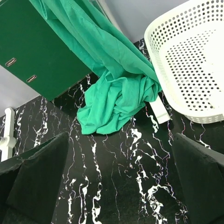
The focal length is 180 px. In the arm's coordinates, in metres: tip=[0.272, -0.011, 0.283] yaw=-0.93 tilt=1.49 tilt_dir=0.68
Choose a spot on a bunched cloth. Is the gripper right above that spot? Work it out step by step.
Bunched cloth: at (114, 98)
Where the gripper would land: (183, 196)
Error right in the picture ≈ -0.121 m
Error up in the picture ≈ 0.240 m
Picture right, in the arm's axes = (cos(yaw), sin(yaw)) = (cos(-0.93), sin(-0.93)) = (0.598, -0.802)
Picture up, in the arm's axes = (-sin(yaw), cos(yaw)) = (0.802, 0.598)
Move = error right × picture right + error up × picture up = -0.121 × (0.598, -0.802) + 0.240 × (0.802, 0.598) = (0.120, 0.241) m
New position = tip + move = (0.272, -0.011) + (0.120, 0.241) = (0.392, 0.230) m
Length of the move = √(0.120² + 0.241²) = 0.269 m
Lined up (within 0.02 m)? 0.269 ≥ 0.02, so no
